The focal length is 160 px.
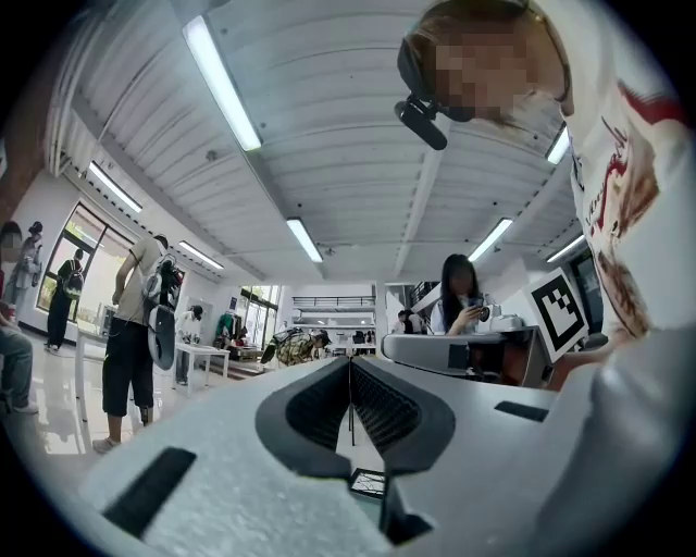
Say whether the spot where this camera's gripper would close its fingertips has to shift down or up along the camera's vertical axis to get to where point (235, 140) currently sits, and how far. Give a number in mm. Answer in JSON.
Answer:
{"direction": "up", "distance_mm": 1355}

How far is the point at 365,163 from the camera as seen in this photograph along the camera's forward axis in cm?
166.2

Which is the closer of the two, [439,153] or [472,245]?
[439,153]

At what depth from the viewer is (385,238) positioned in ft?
9.874

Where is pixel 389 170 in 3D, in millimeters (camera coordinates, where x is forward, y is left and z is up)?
(1721, -498, 1277)

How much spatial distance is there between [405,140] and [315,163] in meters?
1.008

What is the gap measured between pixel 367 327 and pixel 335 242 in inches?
80.45

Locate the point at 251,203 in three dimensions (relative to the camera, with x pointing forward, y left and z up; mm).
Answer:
(2159, 1449, 1114)

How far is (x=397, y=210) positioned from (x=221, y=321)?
603.3 centimetres

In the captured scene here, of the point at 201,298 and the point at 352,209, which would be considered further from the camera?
the point at 201,298

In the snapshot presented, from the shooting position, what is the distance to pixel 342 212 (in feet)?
7.917

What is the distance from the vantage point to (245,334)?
5128 mm

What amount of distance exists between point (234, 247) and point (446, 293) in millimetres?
3955

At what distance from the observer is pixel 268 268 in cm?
418.9

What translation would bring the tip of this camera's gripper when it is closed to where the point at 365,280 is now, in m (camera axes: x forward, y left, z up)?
(4.127, -0.459, -0.010)

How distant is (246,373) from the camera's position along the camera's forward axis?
328.7 cm

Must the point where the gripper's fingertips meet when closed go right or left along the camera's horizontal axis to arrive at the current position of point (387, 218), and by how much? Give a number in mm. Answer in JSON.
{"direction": "right", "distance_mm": 625}

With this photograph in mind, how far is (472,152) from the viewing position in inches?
52.71

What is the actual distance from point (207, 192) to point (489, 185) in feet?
13.280

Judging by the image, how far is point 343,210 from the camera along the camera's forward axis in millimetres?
2364

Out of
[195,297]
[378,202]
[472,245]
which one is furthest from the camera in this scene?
[195,297]

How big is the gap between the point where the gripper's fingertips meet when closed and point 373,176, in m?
2.167

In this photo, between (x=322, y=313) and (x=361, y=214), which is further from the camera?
(x=322, y=313)

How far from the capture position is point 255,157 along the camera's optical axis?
1425 millimetres

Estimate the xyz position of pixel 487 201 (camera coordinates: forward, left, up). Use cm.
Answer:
(194.3, -214.4, 116.7)

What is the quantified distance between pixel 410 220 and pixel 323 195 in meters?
1.364

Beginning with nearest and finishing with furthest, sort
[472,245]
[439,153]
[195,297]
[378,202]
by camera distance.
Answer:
[439,153]
[378,202]
[472,245]
[195,297]
